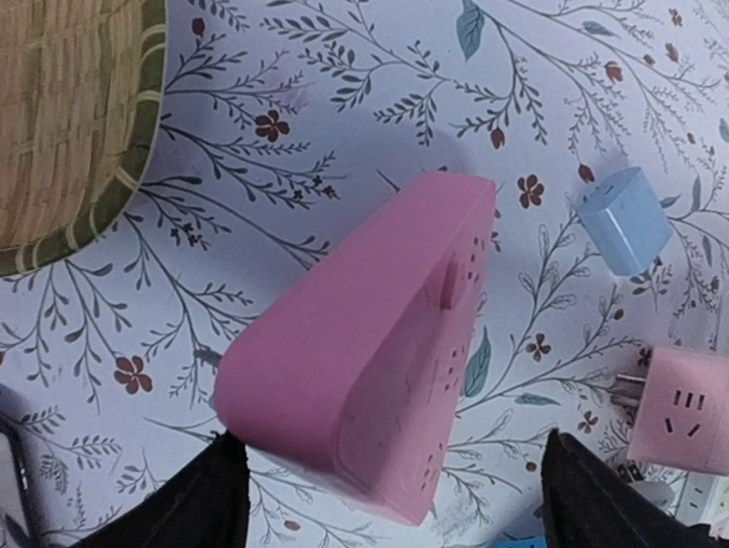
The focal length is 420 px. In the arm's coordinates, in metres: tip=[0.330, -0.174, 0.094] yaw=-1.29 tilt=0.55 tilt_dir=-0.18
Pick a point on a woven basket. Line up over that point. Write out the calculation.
Woven basket: pixel (81, 11)
Going straight down, the gripper lands at: (343, 370)
Gap right in the image ≈ -0.131 m
Gap up in the image ≈ 0.164 m
Image right, in the arm's axes = (cos(yaw), sin(yaw)) = (cos(-1.29), sin(-1.29)) = (0.277, -0.961)
Image up, in the arm's axes = (-sin(yaw), cos(yaw)) = (0.961, 0.277)
Move = gap right · image right + gap up · image up = -0.131 · (0.277, -0.961) + 0.164 · (0.961, 0.277) = (0.121, 0.171) m
Goal = tip + move = (0.330, -0.174) + (0.121, 0.171) = (0.451, -0.003) m
Distance to move = √(0.121² + 0.171²) = 0.209 m
Lined up to begin with (within 0.02 m)? 0.209 ≥ 0.02, so no
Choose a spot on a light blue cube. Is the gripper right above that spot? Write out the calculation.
Light blue cube: pixel (623, 217)
Going straight down, the gripper lands at: (343, 370)
Gap right in the image ≈ 0.132 m
Gap up in the image ≈ 0.069 m
Image right, in the arm's axes = (cos(yaw), sin(yaw)) = (cos(-1.29), sin(-1.29)) = (0.277, -0.961)
Image up, in the arm's axes = (-sin(yaw), cos(yaw)) = (0.961, 0.277)
Move = gap right · image right + gap up · image up = 0.132 · (0.277, -0.961) + 0.069 · (0.961, 0.277) = (0.103, -0.108) m
Goal = tip + move = (0.330, -0.174) + (0.103, -0.108) = (0.433, -0.282) m
Distance to move = √(0.103² + (-0.108)²) = 0.149 m
Lined up (within 0.02 m)? 0.149 ≥ 0.02, so no
